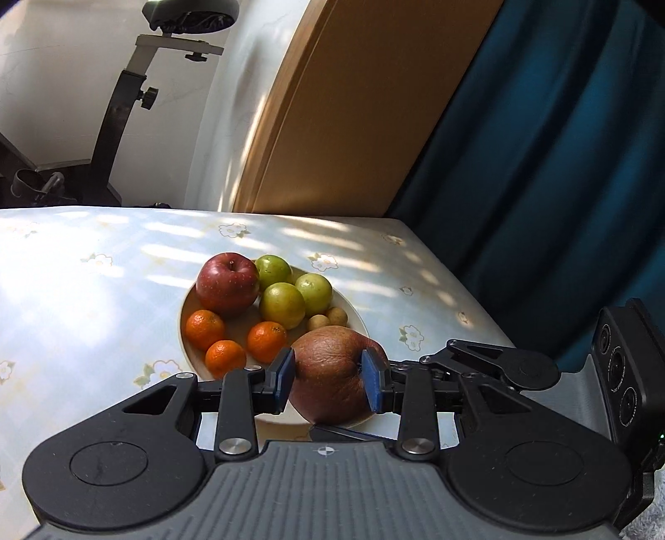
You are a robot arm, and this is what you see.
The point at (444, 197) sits 630 millimetres from the camera.
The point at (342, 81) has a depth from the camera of 397 millimetres.
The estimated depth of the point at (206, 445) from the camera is 205 millimetres.
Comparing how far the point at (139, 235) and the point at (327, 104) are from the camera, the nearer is the point at (139, 235).
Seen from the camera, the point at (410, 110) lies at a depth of 486 millimetres.
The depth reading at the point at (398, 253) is 560 millimetres.
